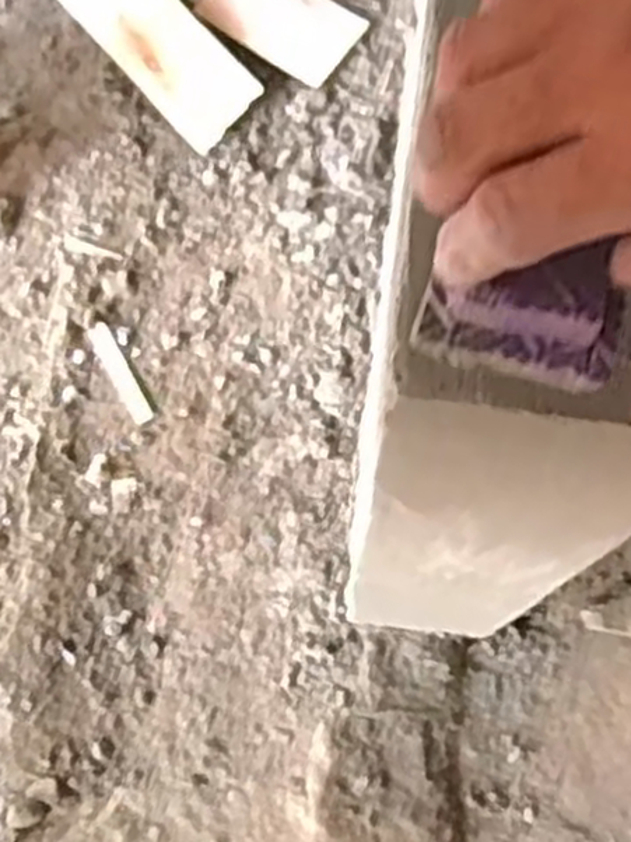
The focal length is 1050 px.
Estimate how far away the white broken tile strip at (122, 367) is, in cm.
108.9
